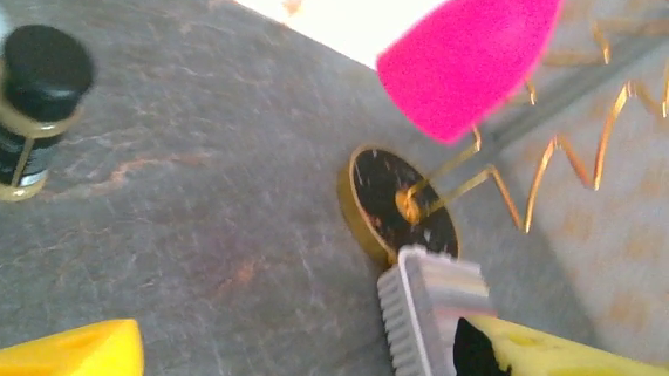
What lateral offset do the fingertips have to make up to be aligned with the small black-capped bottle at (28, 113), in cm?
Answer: left 12.2 centimeters
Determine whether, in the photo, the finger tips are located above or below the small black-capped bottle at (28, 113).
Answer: below
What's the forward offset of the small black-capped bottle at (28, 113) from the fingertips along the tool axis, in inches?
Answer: 5.1 inches
